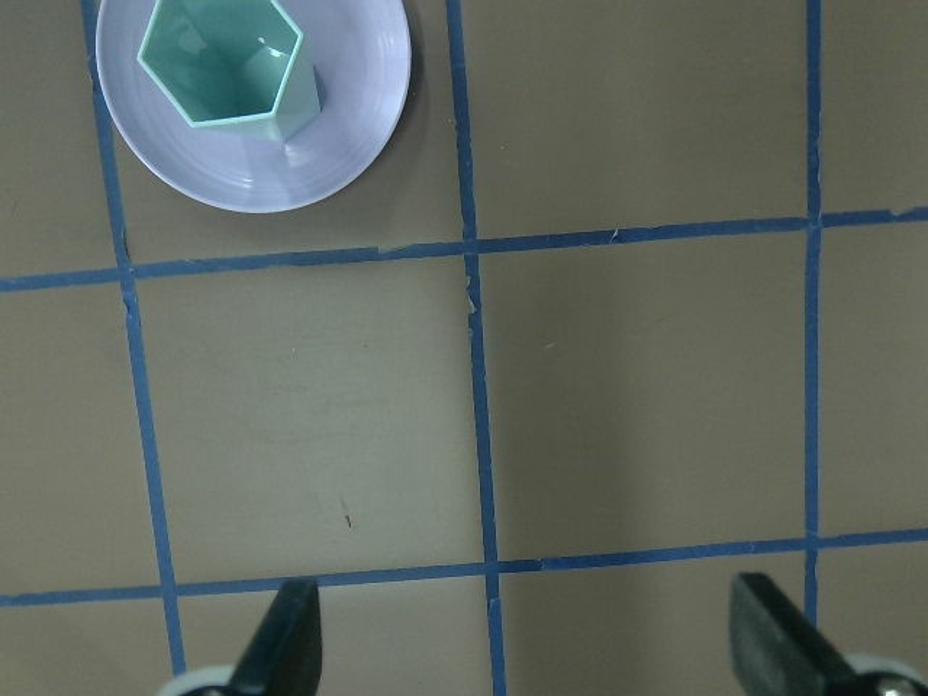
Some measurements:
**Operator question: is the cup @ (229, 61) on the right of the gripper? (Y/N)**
N.

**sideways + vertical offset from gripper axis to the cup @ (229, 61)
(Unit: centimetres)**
16.9 centimetres left, then 21.2 centimetres up.

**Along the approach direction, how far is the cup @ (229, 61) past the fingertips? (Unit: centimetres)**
Around 30.0 centimetres.

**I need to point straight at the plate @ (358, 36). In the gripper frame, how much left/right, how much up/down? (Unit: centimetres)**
8.7 centimetres left, then 23.2 centimetres up.

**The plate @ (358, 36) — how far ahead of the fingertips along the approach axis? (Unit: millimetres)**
Around 314 millimetres.

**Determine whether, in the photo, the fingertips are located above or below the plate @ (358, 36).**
Below.

